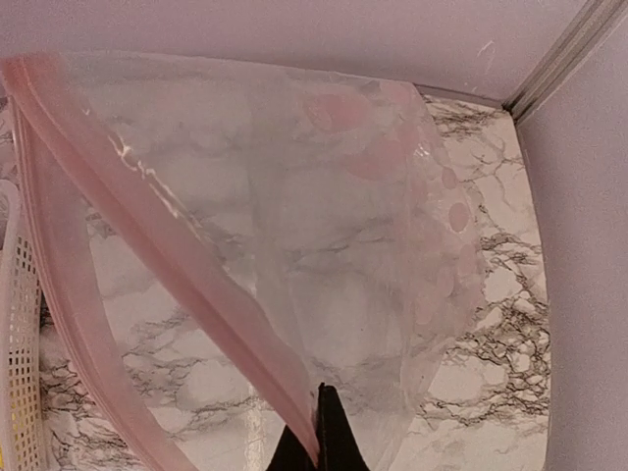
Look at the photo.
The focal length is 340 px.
The surface at x=159, y=75 is it farther from camera than the surface at x=493, y=392?
=> yes
So is the surface at x=109, y=16 further from the camera than 72 centimeters, would you say?
=> no
The surface at x=540, y=109 vs the surface at x=450, y=387, which is nearer the lens?
=> the surface at x=450, y=387
Looking at this photo, what's the depth of the surface at x=165, y=398?
=> 28.5 centimeters
Could you tell me how far apart the surface at x=109, y=16 and the surface at x=493, y=392 really are?
=> 63.4 centimeters
I want to know how far the surface at x=165, y=398 is from the surface at x=450, y=387.
=> 29.1 centimeters
the camera and the surface at x=268, y=172 more than 60 centimeters apart?
=> no
What's the 3D distance the surface at x=540, y=109 to the surface at x=159, y=75?
=> 54.7 centimeters
